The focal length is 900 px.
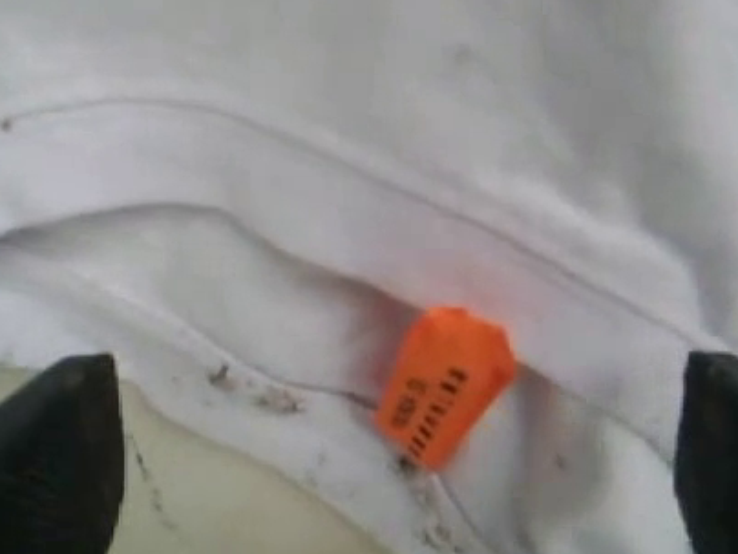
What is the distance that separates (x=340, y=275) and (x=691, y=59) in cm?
5.3

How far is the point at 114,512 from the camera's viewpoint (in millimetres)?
123

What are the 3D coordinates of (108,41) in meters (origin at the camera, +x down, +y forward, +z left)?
(-0.032, 0.121, 0.035)

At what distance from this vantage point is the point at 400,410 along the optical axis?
0.128 metres

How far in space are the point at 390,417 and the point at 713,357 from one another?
0.045 metres

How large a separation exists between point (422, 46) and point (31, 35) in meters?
0.056

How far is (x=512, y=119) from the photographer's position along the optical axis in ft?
0.361

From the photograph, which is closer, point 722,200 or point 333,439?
point 722,200

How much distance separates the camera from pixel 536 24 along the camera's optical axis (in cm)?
10.3

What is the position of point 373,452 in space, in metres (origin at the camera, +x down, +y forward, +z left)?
(0.028, 0.150, -0.001)

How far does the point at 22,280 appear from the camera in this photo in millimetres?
143

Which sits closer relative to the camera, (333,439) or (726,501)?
(726,501)

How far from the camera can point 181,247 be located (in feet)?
0.441

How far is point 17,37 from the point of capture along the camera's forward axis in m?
0.125

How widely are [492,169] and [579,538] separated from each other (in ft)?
0.214

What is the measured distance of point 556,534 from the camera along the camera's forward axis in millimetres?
146

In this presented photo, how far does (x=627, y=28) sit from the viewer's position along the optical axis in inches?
3.97

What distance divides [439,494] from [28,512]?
0.233 ft

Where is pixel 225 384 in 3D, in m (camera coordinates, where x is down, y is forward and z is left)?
(0.017, 0.148, 0.023)

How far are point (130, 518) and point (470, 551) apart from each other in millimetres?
68
